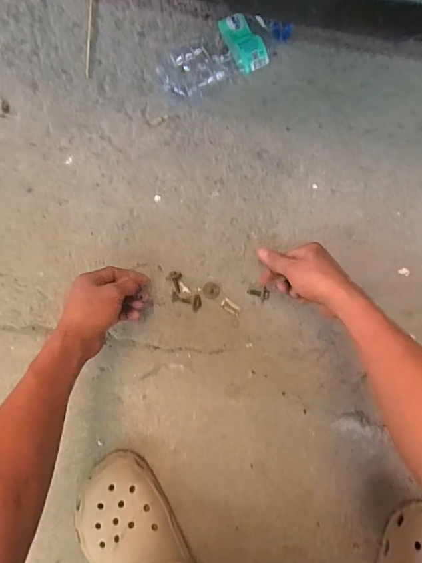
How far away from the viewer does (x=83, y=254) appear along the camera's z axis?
59.6 centimetres

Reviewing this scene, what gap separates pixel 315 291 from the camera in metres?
0.470

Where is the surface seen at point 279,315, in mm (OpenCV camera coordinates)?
(98, 48, 584)

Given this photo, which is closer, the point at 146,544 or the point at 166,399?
the point at 146,544

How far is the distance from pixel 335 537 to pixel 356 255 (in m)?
0.383

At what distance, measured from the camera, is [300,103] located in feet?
2.067

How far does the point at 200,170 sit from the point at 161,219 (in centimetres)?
9.6

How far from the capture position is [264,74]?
632 mm

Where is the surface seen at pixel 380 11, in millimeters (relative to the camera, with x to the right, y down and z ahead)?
(130, -208, 313)

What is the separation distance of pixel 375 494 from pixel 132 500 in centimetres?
31.9

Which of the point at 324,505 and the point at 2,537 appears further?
the point at 324,505

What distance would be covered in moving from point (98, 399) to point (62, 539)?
18.3cm

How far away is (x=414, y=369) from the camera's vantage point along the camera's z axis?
344mm

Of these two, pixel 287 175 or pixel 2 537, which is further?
pixel 287 175

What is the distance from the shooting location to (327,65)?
63.8 centimetres

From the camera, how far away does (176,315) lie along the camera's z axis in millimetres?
580

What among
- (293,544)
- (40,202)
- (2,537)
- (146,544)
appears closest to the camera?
(2,537)

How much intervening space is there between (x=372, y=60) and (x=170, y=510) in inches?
28.51

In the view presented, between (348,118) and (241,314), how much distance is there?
345 mm

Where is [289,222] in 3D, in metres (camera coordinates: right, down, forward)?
(0.117, -0.088, 0.605)

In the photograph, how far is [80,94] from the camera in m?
0.635

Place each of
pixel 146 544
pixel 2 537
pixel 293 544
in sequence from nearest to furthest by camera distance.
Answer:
pixel 2 537 < pixel 146 544 < pixel 293 544

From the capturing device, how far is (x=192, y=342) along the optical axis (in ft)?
1.892
